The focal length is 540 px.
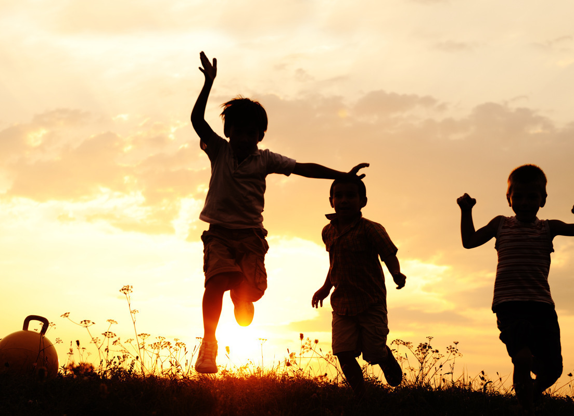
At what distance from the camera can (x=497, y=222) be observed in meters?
5.58

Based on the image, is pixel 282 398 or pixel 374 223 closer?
pixel 282 398

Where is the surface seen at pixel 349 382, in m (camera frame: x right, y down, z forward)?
(0.70, 1.94, 6.00)

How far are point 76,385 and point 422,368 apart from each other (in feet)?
12.7

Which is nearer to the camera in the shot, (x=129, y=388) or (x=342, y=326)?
(x=129, y=388)

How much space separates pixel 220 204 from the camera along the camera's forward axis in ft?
19.3

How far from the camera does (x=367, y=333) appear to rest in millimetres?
6085

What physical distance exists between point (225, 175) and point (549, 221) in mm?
3419

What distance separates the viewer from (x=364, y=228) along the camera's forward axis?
6.35 metres

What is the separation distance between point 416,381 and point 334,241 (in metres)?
1.88

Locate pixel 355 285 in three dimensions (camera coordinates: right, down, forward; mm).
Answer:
(793, 895, 6224)

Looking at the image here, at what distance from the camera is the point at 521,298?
203 inches

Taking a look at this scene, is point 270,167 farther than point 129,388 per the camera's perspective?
Yes

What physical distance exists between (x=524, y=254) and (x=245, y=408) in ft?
10.1

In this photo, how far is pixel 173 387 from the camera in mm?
5372

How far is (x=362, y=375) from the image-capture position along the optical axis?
601cm

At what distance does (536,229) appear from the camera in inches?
213

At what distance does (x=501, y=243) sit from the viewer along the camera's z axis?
5.45 meters

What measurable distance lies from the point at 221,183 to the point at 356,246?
5.69ft

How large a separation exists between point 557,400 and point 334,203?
3875 millimetres

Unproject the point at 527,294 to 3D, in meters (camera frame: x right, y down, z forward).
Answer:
(2.31, 0.83, 5.14)
